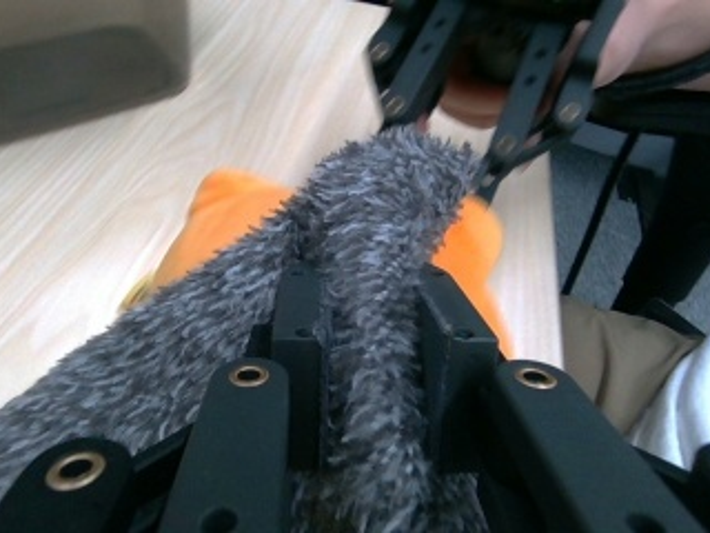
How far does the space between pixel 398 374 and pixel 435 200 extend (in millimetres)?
51

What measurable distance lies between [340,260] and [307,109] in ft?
0.948

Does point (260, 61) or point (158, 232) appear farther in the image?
point (260, 61)

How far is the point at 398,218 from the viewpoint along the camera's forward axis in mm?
106

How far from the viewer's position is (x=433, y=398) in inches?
3.18

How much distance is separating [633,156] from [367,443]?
1668 millimetres

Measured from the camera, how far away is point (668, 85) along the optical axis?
0.985ft

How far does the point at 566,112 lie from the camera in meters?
0.163

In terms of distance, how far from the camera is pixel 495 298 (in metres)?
0.274

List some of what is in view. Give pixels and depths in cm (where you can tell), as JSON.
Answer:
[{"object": "orange plush", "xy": [231, 209]}, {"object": "grey cloth", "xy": [371, 289], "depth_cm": 9.1}]

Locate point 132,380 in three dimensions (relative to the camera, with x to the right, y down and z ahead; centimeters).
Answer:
(-4.2, 2.1, 8.7)

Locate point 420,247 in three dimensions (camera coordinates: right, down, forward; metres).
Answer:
(0.014, -0.004, 0.105)

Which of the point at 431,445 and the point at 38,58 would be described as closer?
the point at 431,445

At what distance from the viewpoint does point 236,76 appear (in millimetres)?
374

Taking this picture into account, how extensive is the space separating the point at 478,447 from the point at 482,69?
183mm

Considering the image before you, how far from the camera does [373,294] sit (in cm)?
9.0

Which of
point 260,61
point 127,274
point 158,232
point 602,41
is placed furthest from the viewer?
point 260,61

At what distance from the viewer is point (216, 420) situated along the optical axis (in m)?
0.060
